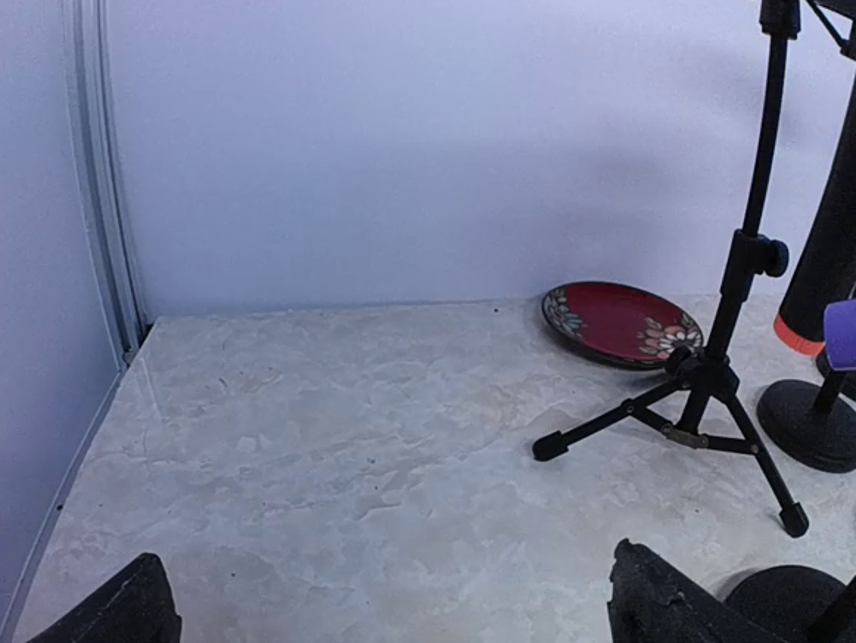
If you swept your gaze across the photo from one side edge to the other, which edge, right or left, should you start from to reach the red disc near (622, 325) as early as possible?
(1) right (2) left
(1)

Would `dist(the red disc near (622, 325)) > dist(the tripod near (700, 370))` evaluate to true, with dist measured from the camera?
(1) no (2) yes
(2)

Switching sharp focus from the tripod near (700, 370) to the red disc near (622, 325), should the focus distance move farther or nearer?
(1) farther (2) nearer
(1)

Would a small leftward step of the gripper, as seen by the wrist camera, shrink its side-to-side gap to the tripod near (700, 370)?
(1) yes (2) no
(2)

